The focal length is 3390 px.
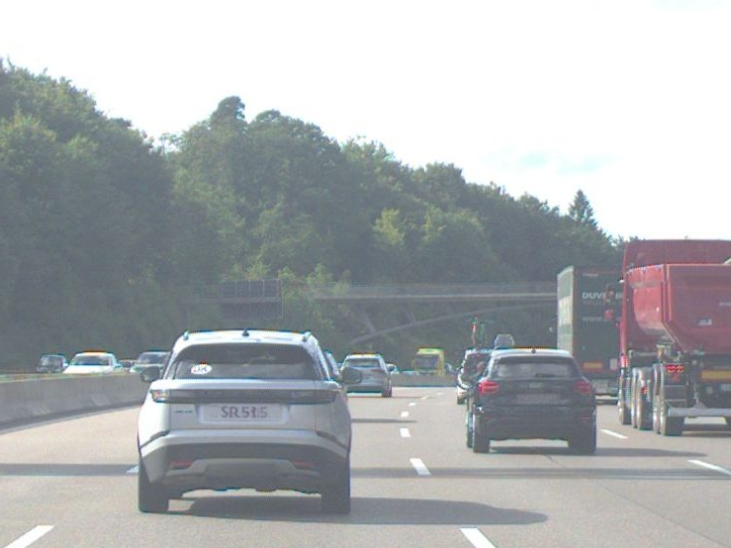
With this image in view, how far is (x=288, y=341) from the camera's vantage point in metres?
28.7

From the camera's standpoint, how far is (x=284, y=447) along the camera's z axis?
28.3 metres

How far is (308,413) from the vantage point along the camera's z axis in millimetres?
28365

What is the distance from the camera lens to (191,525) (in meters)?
28.2

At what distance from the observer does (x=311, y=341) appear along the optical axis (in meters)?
28.8

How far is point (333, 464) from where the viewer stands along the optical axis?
28.5m

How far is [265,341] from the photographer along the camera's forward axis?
28.7 m
